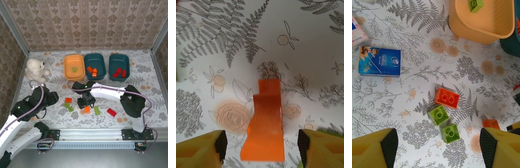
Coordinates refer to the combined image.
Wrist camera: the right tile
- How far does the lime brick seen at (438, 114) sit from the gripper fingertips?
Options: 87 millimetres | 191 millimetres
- 191 millimetres
